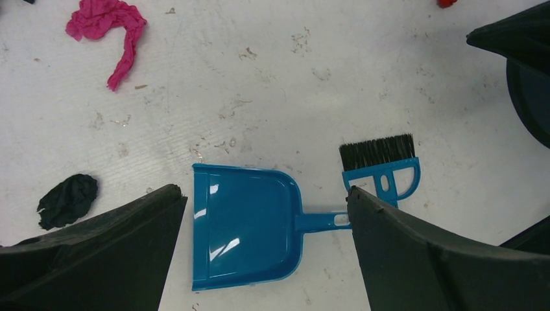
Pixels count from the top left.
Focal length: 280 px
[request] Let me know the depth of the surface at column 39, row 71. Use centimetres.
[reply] 27.3
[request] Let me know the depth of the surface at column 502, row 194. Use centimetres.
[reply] 39.9
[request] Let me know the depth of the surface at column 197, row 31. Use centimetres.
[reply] 31.5
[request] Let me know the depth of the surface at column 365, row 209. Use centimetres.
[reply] 12.0
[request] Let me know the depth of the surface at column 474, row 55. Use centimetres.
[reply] 40.9
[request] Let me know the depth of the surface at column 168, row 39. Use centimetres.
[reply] 30.6
